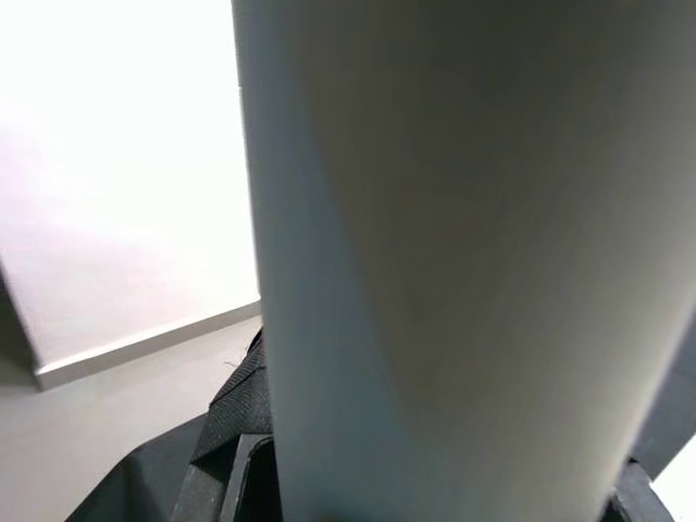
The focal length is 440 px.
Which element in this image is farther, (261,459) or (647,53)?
(261,459)

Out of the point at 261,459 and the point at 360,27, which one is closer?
the point at 360,27

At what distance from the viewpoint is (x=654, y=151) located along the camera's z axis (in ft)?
0.15

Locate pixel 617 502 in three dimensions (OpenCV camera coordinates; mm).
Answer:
(38, 36, 63)

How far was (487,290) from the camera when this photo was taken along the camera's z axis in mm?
49

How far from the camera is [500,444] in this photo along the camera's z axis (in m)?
0.06

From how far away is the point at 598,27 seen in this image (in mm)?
43

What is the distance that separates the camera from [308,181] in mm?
48

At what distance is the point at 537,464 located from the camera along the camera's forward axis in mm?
58

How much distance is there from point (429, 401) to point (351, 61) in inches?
1.60

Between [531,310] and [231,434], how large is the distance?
0.05 meters

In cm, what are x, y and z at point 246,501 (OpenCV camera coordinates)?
(-1.5, 3.5, 6.2)

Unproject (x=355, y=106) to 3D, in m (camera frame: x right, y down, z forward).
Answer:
(0.000, -0.015, 0.045)

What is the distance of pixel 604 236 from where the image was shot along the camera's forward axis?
0.05 m

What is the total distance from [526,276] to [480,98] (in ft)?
0.07

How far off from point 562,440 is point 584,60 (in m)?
0.05

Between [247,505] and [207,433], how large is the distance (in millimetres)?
13

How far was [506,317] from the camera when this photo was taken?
0.05m

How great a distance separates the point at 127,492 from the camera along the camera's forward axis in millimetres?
335

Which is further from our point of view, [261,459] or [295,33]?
[261,459]
